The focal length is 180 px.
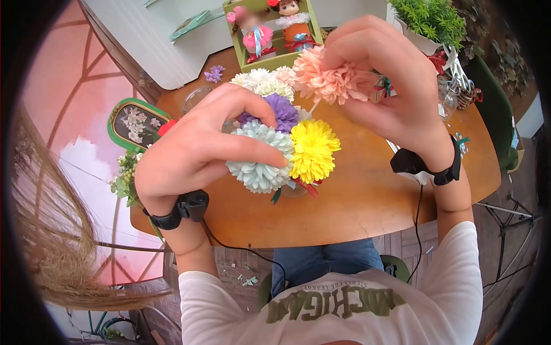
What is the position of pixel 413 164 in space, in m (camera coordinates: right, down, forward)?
(0.161, -0.009, 0.171)

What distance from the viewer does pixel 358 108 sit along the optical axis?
0.115 meters

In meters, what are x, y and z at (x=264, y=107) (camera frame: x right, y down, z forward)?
(-0.014, -0.056, 0.146)

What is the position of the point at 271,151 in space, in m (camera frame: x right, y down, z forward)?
(-0.008, -0.017, 0.145)

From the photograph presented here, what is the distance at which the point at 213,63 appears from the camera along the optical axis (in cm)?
63.3

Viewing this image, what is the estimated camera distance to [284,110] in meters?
0.167

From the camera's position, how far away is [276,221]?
0.320 metres

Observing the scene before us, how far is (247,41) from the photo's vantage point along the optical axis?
12.10 inches

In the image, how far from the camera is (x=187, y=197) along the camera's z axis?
19.6cm

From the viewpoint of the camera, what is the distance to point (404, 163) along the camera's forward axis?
182 millimetres

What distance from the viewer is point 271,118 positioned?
15.4 cm

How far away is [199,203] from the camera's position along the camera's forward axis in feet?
0.652

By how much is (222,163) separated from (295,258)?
1.592ft
